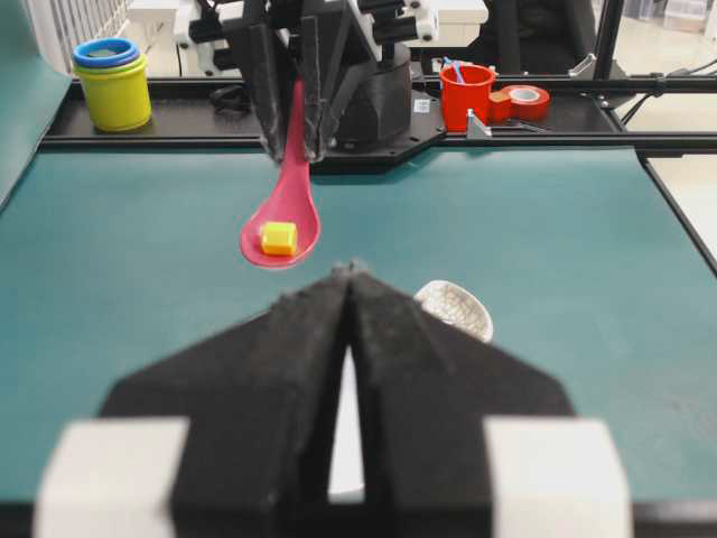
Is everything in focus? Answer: No, the nearest gripper is blurry.
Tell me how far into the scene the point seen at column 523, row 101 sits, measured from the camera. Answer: It's 0.86 metres away.
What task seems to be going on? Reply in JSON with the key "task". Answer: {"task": "moving a yellow block with a spoon held by a robot arm"}
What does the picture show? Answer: Over a green tabletop seen past a blurry black gripper, another robot arm holds a pink-red spoon with a yellow block in it, with colourful cups at the back.
